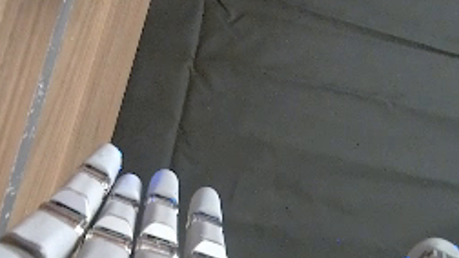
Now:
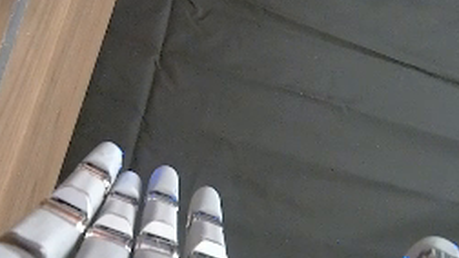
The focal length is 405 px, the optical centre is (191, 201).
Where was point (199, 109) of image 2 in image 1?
[237, 113]
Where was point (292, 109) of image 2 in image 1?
[333, 108]
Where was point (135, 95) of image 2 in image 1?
[171, 102]
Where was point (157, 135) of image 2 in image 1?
[194, 141]
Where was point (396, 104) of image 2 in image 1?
[444, 96]
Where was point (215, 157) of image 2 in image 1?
[256, 161]
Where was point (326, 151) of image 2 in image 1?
[373, 150]
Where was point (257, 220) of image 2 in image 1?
[303, 225]
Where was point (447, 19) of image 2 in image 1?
out of view
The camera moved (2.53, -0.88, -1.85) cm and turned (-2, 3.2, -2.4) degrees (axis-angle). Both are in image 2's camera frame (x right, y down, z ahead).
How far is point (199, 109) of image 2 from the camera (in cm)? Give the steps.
Same point in image 1: (237, 113)
Lens distortion: small, but non-square pixels can throw off triangulation
Estimated depth: about 57.0 cm
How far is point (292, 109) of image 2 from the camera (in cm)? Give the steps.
Same point in image 1: (333, 108)
Lens distortion: small, but non-square pixels can throw off triangulation
Estimated depth: about 58.6 cm
